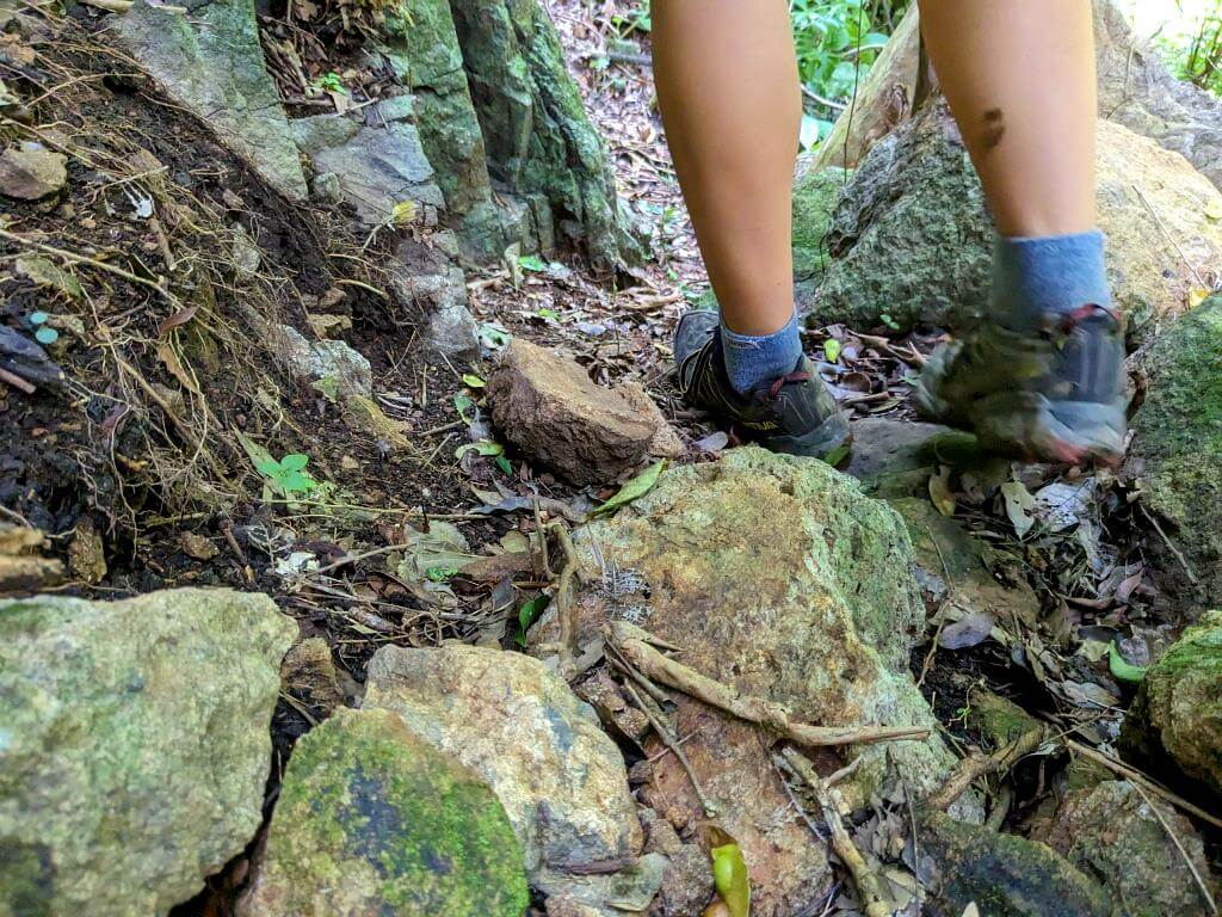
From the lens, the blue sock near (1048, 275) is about 867 millimeters away.
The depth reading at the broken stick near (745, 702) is 740 millimeters.
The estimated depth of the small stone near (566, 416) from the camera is 1039 millimeters.
